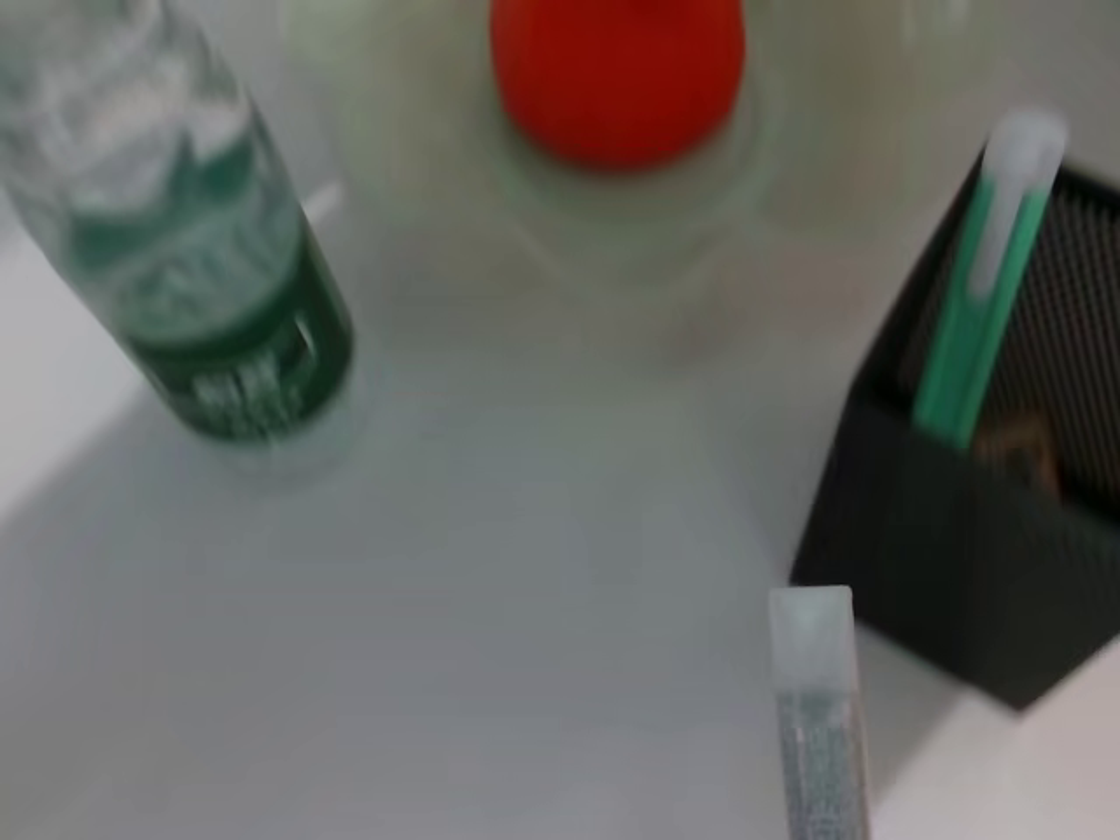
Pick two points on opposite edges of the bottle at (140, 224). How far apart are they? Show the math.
Physical size ≈ 5.5 cm
Edges: (57, 268), (275, 153)
Size in pixels = √((275 − 57)² + (268 − 153)²) = 246 px
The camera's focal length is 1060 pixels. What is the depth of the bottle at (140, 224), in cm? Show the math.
Distance = focal length × physical size ÷ size in pixels = 1060 × 5.5 ÷ 246 = 23.7 cm
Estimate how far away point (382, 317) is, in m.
0.36
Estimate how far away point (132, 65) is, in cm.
21.3
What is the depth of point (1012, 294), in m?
0.24
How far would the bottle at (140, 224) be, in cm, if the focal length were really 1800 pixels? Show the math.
Distance = focal length × physical size ÷ size in pixels = 1800 × 5.5 ÷ 246 = 40.2 cm
